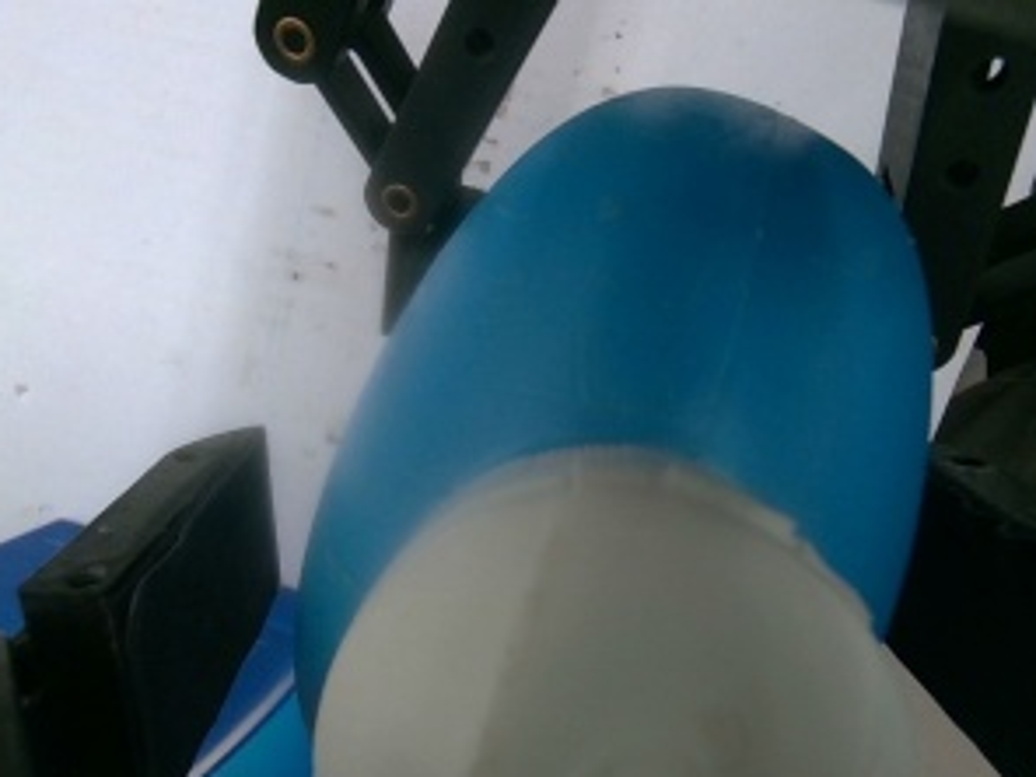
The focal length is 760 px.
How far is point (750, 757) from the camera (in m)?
0.05
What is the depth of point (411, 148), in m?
0.13
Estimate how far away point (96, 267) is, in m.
0.35
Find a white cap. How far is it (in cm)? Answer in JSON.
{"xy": [614, 677], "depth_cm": 5.3}
